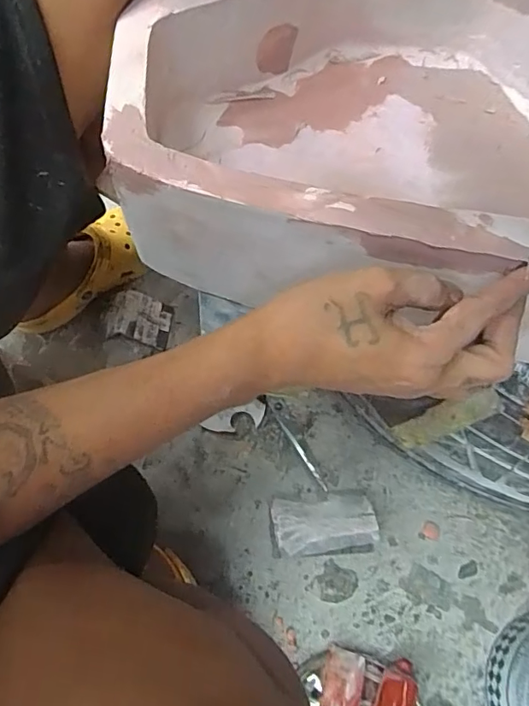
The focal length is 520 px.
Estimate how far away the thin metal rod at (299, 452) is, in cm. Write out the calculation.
Opposite edges: (275, 413), (328, 493)
True size ≈ 11.7 cm
Size in pixels = √((328 - 275)² + (493 - 413)²) = 96 px
Distance = focal length · true size / size in pixels = 520 · 11.7 / 96 = 63.4 cm
